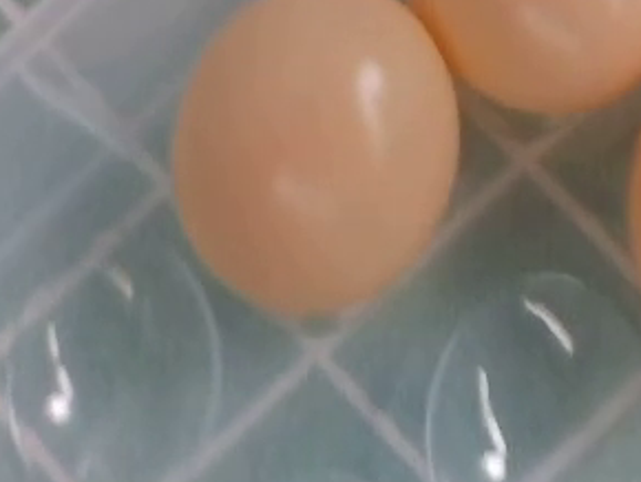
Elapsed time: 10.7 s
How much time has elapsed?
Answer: 10.7 s
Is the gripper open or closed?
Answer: Can't tell, no gripper in view
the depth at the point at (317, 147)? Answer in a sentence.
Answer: The camera is 181 mm from the point at (317, 147).
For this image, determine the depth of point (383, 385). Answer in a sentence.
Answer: That's 233 mm.
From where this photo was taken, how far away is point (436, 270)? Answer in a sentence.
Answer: The camera is 232 mm from point (436, 270).
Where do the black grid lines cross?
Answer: The grid lines are pale, not black, and they cross at several places in the photo.
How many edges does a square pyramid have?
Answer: A square pyramid has eight edges.
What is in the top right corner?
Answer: Part of an egg
